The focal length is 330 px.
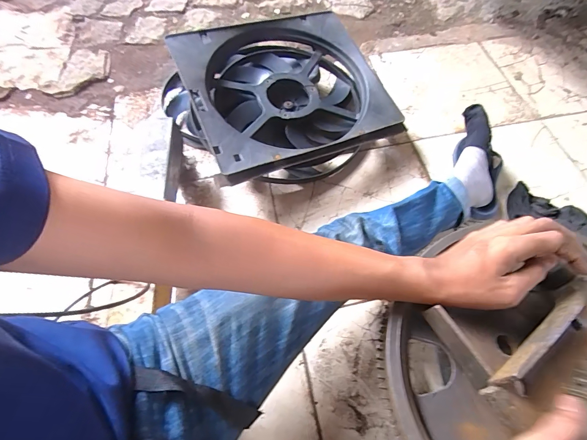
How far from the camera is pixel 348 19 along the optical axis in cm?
128.2

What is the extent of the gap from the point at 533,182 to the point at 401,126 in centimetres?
36.4

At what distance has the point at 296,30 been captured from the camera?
0.936 m

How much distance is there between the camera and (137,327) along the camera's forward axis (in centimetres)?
43.3

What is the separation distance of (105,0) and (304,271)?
151.1 centimetres

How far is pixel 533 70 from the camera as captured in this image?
1.016 metres

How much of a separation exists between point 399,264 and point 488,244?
0.083 m

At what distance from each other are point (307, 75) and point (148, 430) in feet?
2.865

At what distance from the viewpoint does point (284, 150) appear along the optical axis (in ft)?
2.457

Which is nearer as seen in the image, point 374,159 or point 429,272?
point 429,272

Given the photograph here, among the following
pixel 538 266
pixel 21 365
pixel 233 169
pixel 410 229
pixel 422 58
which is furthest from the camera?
pixel 422 58

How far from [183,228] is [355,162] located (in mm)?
674

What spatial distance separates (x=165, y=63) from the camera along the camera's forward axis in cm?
116.7

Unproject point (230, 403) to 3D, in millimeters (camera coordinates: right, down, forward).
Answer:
(-72, 216, 404)

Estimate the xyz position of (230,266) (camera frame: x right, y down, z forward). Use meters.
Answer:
(-0.052, 0.040, 0.297)

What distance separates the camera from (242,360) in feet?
1.408

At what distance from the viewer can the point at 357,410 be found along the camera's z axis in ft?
1.937

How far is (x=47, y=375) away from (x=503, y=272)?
357 mm

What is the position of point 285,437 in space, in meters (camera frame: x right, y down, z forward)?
(-0.011, 0.379, 0.586)

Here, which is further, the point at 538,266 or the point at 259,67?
the point at 259,67

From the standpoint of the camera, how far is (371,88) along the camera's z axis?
86.9cm

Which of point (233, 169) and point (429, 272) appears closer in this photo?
point (429, 272)

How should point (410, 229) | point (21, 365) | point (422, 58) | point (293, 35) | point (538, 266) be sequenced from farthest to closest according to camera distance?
point (422, 58)
point (293, 35)
point (410, 229)
point (538, 266)
point (21, 365)
